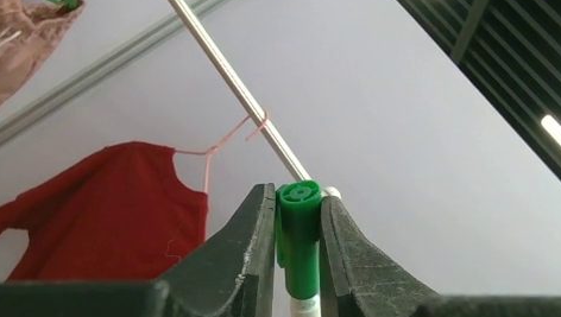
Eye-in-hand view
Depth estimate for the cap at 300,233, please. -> 14.1 cm.
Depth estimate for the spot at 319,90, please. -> 96.7 cm.
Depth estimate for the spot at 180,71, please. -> 100.7 cm.
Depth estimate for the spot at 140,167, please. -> 78.2 cm.
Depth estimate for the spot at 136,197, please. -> 73.1 cm.
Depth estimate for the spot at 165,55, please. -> 102.0 cm.
